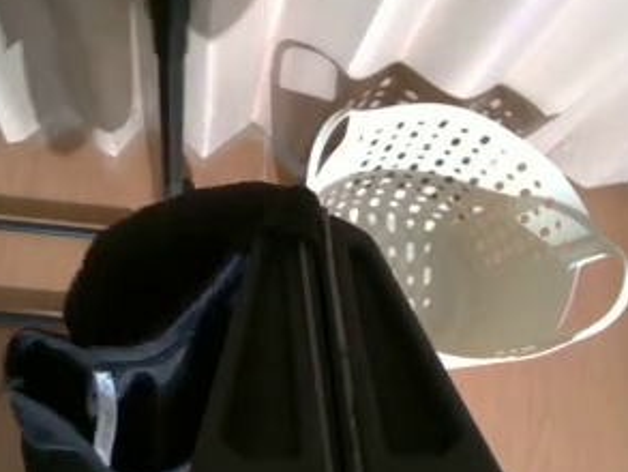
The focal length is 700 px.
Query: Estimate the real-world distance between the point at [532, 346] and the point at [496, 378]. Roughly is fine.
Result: about 31cm
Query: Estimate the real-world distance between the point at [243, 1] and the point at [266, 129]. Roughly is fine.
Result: about 40cm
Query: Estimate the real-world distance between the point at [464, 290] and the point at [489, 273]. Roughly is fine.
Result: about 7cm
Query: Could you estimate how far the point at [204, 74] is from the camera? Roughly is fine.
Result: about 103cm
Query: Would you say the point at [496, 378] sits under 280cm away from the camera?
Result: yes
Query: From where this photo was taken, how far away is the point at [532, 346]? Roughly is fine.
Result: about 100cm
